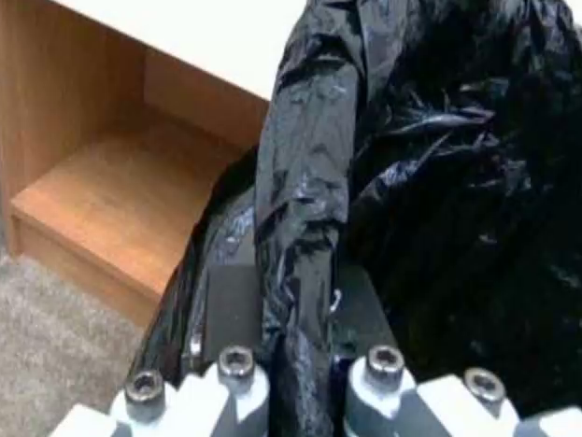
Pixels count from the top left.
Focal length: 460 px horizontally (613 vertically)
Pixel 159,166 — depth?
Options: 64.8 centimetres | 15.1 centimetres | 24.6 centimetres | 39.9 centimetres

64.8 centimetres

Identify whichever of pixel 0,91 and pixel 58,105 lies farther from the camera.
Options: pixel 58,105 | pixel 0,91

pixel 58,105

Is the separation between pixel 0,325 and the camera under 20 centimetres?
Options: Yes | No

No

What is the true 3D distance from pixel 233,35 to pixel 0,91?
Options: 14.5 centimetres | 29.2 centimetres | 58.9 centimetres

29.2 centimetres

Which one is less deep in the scene, pixel 233,35 or pixel 227,155?
Options: pixel 233,35 | pixel 227,155

pixel 233,35

What's the camera depth reading for pixel 106,320?
Options: 103.7 centimetres | 53.6 centimetres

53.6 centimetres

